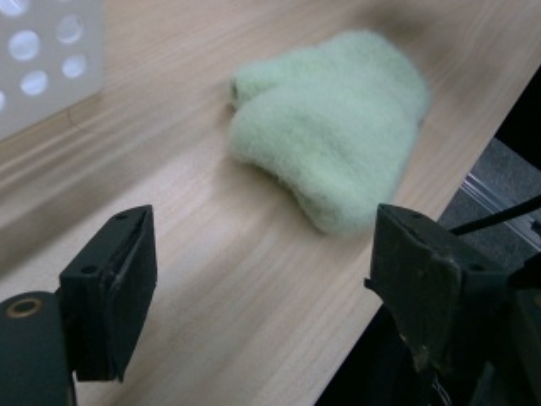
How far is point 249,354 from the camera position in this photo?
12.0 centimetres

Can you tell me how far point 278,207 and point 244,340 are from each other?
5.4 cm

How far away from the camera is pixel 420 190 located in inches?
7.15

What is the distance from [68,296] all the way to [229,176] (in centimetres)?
9.3

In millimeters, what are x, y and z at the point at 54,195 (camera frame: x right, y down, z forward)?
(-75, -3, 121)

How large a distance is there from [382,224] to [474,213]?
1.278 m

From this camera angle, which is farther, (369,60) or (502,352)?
(369,60)

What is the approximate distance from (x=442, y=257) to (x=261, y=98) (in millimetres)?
96

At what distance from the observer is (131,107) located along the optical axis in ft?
0.489

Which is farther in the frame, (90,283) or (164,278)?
(164,278)

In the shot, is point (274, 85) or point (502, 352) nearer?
point (502, 352)

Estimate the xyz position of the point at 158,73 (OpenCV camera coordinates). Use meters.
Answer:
(-0.051, -0.059, 0.163)

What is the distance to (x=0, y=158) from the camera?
0.121 m

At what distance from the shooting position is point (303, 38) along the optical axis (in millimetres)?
210

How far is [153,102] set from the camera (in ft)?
0.506

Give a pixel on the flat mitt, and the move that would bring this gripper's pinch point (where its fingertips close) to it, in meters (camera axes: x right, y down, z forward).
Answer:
[335,134], offset (0.025, -0.034, 0.029)

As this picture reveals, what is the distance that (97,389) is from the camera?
10.0cm

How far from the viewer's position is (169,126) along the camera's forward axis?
5.96 inches
